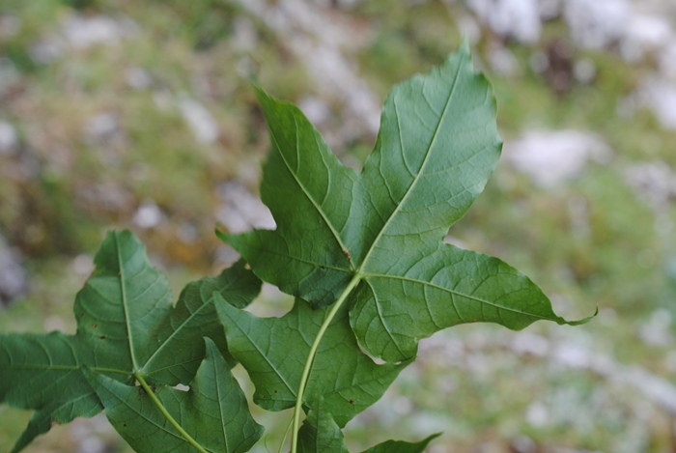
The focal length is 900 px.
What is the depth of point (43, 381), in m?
0.236
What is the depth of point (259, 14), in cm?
133.4
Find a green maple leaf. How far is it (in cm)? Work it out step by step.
Position in the image: (390, 215)
Endpoints: (263, 91), (454, 323)
Size in pixels = √((454 - 263)² + (323 - 91)²) = 301 px
True size ≈ 8.0 cm
Distance from the camera = focal length × true size / size in pixels = 900 × 8.0 / 301 = 23.9 cm
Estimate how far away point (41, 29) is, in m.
0.994
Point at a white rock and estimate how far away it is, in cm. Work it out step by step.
Position in the image: (555, 155)
Endpoints: (506, 159), (610, 150)
Size in pixels = √((610 - 506)² + (159 - 150)²) = 104 px
True size ≈ 19.1 cm
Distance from the camera = focal length × true size / size in pixels = 900 × 19.1 / 104 = 165.3 cm
